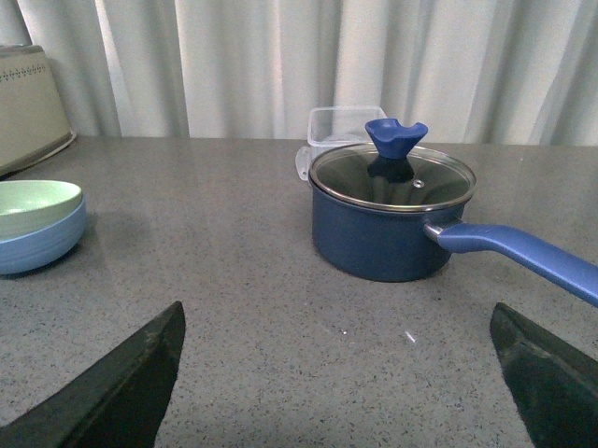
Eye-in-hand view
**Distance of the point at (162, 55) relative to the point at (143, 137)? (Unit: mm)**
171 mm

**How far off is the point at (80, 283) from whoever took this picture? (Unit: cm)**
37.1 cm

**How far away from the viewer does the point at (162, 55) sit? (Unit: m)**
0.714 m

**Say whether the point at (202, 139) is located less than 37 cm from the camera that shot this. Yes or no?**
no

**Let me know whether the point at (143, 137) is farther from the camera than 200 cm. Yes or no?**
no

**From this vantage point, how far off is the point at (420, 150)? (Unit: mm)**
422 mm

